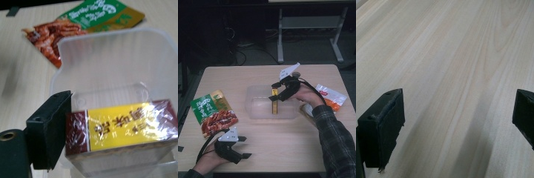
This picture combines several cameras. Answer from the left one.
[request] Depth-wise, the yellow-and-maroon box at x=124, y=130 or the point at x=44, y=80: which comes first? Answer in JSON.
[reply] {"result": "yellow-and-maroon box at x=124, y=130"}
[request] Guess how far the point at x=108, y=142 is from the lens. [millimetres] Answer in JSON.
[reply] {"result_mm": 66}
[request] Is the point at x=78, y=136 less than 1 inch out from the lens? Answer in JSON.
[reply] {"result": false}
